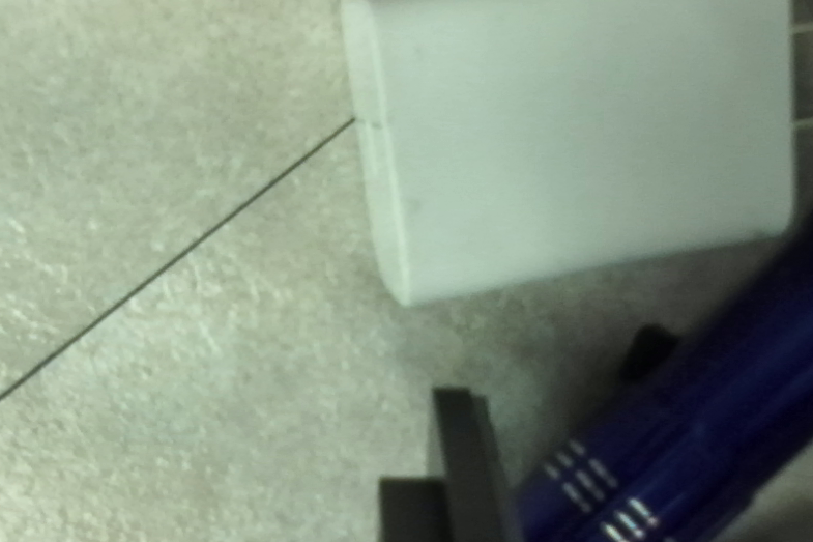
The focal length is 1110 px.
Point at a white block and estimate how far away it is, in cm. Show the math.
Location: (573, 81)
Endpoints: (363, 151), (792, 78)
Span in the image = √((792 - 363)² + (151 - 78)²) = 435 px
Actual span ≈ 5.4 cm
Depth = focal length · actual span / span in the image = 1110 · 5.4 / 435 = 13.8 cm
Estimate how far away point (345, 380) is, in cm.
16.9
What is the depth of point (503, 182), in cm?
13.8
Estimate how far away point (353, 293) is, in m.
0.165
